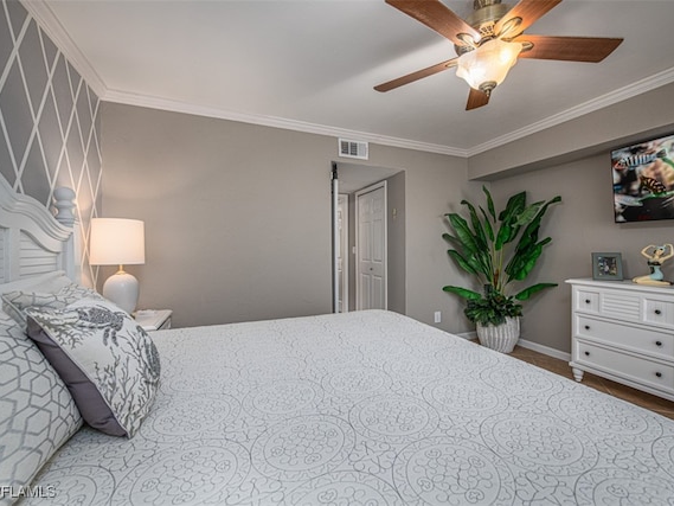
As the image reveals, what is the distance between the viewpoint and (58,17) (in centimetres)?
162

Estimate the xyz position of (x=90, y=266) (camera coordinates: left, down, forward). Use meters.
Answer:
(1.66, 0.09, 2.10)

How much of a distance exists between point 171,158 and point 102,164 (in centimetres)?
46

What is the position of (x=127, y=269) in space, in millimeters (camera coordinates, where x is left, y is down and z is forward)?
(1619, 128, 2398)

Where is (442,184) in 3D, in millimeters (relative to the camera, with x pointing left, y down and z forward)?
(-1270, -820, 3447)

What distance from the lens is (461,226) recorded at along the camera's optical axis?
3220mm

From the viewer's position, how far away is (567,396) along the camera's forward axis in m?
0.85

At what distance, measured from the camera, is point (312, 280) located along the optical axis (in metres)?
2.91

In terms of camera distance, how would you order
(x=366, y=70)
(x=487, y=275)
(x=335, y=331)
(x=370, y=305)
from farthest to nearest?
(x=370, y=305) > (x=487, y=275) > (x=366, y=70) > (x=335, y=331)

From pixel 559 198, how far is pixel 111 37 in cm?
366

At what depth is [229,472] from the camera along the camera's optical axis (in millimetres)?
624

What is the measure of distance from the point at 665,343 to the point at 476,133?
230cm

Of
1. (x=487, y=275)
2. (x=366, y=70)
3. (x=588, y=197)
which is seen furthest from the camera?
(x=487, y=275)

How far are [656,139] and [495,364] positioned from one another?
2.37m

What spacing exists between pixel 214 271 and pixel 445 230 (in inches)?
100

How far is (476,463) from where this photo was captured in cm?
60

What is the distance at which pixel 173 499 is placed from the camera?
0.57 m

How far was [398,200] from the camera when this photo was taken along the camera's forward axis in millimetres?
3445

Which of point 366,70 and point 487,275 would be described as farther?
point 487,275

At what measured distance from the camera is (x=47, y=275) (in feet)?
4.32

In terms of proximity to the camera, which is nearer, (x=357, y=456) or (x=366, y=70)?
(x=357, y=456)

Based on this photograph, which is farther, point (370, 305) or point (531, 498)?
point (370, 305)

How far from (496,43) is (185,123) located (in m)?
2.32
